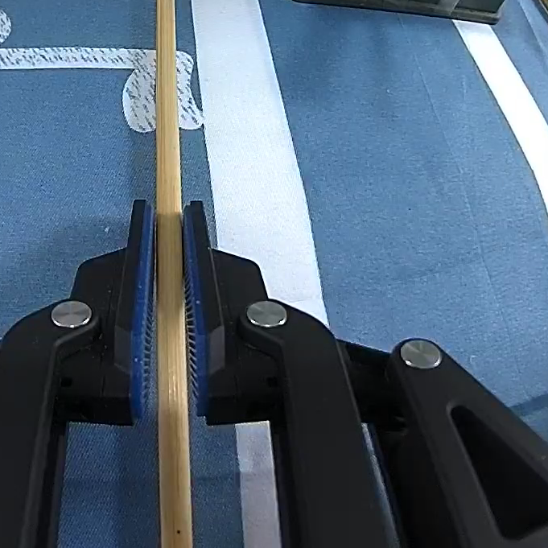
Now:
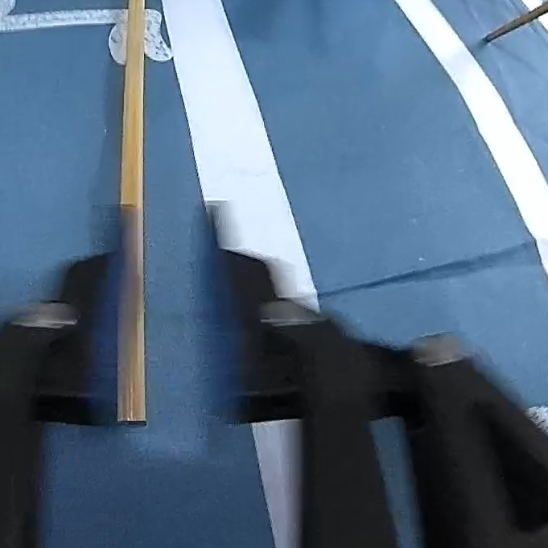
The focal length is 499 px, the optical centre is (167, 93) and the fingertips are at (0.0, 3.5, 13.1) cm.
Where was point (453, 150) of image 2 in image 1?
[514, 230]
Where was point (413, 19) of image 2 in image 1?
[486, 74]
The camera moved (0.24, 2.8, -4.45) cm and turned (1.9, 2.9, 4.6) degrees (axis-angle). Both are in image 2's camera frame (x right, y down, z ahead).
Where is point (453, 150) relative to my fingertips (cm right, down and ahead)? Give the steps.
In image 1: (514, 230)
Lens distortion: too large to triangulate
Estimated depth ≈ 18.3 cm
Right of the camera ≈ 12.0 cm
Down from the camera ≈ 2.4 cm
From the fingertips = (right, down, depth) − fingertips = (12.0, 2.4, 18.3) − (0.0, 3.5, 13.1) = (12.0, -1.1, 5.2) cm
Would closing now pinch that exact spot? no
